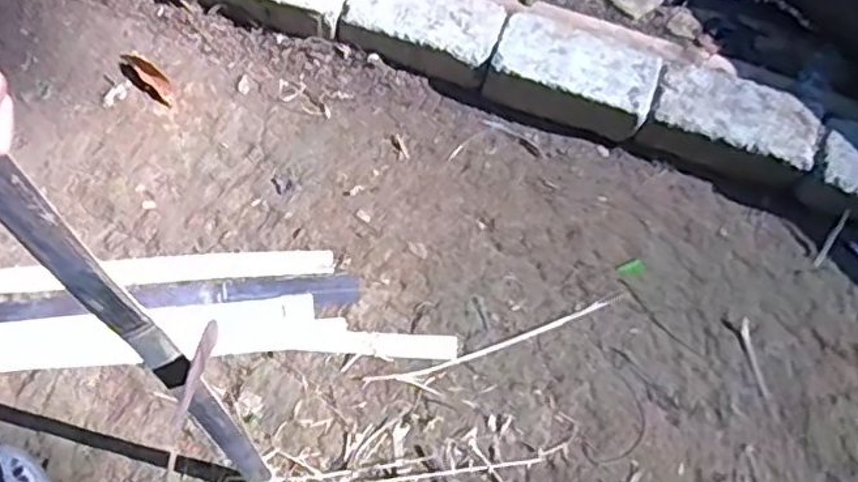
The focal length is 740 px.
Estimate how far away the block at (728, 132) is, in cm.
98.3
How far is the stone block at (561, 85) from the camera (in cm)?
100.3
